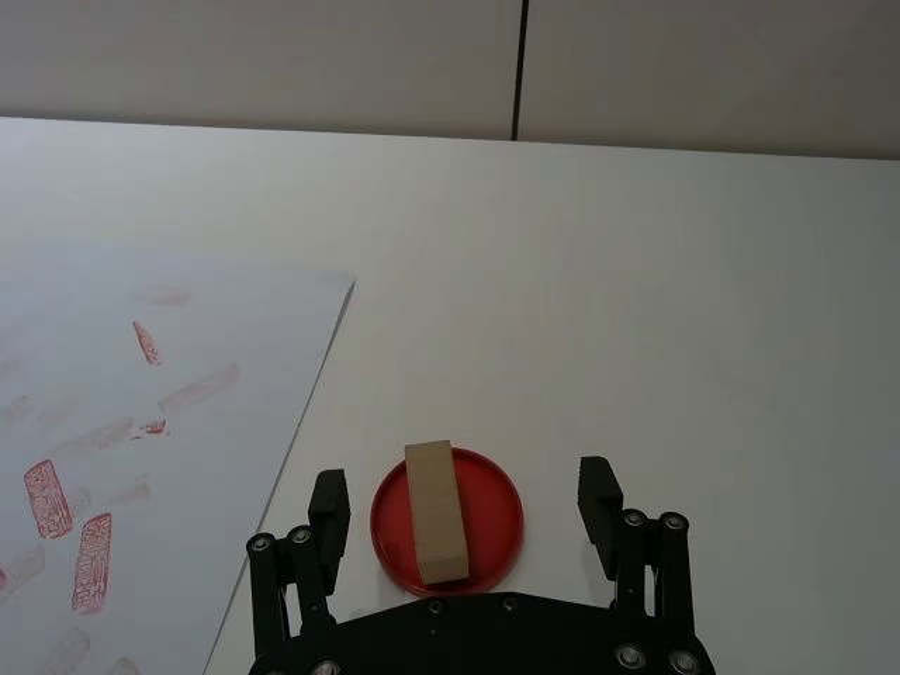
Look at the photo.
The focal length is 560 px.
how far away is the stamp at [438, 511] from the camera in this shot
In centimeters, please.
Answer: 20.1 centimeters
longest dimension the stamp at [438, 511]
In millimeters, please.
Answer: 50 millimeters
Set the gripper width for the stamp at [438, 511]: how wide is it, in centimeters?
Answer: 1.7 centimeters
